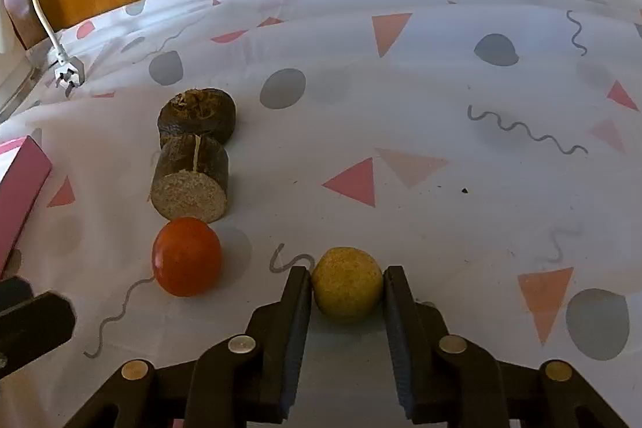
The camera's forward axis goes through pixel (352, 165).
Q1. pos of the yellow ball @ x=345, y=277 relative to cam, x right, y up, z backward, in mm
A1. (0, -29, -106)

